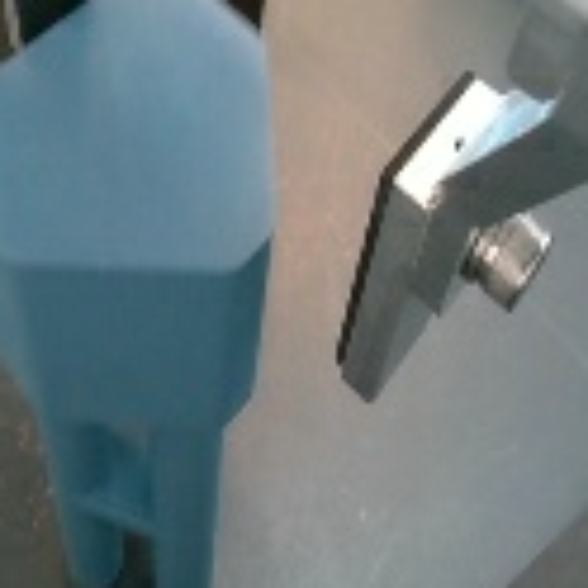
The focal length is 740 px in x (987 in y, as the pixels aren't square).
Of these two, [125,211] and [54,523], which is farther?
[54,523]

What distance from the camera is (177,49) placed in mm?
146

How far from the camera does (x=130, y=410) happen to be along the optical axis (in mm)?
146

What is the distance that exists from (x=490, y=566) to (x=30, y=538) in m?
0.160

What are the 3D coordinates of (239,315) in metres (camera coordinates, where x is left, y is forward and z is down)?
(0.010, 0.133, 0.003)

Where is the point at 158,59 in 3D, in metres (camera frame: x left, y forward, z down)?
(0.027, 0.144, -0.035)

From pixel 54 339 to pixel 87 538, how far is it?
10.1 cm

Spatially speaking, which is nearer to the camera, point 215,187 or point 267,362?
point 215,187

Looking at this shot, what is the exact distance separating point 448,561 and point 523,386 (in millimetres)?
67

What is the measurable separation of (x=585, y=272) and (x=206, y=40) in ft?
0.779

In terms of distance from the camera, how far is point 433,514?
0.904ft

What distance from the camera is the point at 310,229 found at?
12.98 inches

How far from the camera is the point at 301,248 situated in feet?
1.065

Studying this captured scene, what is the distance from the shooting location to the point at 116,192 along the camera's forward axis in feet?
0.417

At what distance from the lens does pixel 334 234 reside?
33.1cm

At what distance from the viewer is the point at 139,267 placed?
0.396 ft

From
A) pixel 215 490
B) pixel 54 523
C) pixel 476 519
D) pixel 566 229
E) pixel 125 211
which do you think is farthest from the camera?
pixel 566 229

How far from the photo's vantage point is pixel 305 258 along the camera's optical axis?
12.70 inches

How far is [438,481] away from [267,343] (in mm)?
74

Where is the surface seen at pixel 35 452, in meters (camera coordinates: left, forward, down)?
(0.096, 0.263, 0.044)

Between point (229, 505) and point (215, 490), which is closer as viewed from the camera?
point (215, 490)

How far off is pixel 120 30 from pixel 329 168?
208mm

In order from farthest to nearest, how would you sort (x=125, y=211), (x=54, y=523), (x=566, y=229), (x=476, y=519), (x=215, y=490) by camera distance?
(x=566, y=229) → (x=476, y=519) → (x=54, y=523) → (x=215, y=490) → (x=125, y=211)
